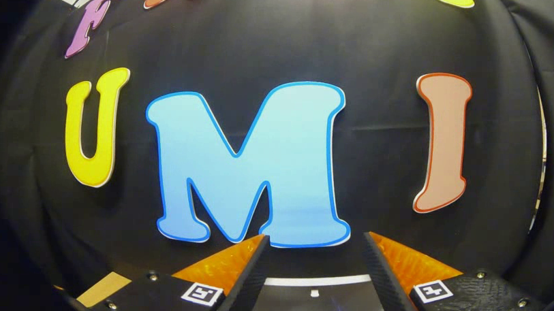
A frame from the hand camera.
[request] So how far away from us is point (422, 194) in this picture (cm)?
[reply] about 31.4 cm
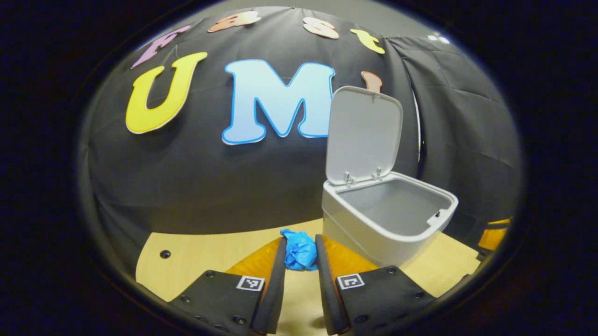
[request] So how far away from us is the crumpled paper near (300, 250) in this picture (cm)?
[reply] about 12.0 cm
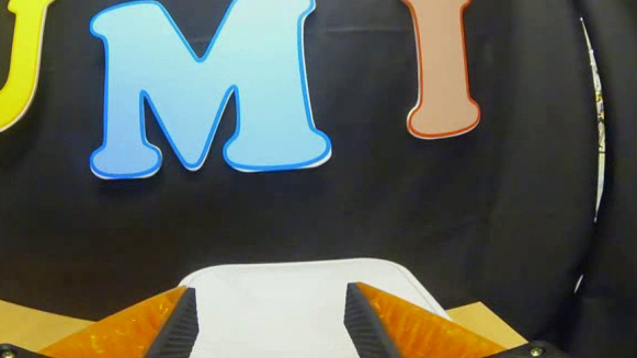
[request] So how far away from us is point (186, 171) in this picture (cm)?
[reply] about 45.5 cm
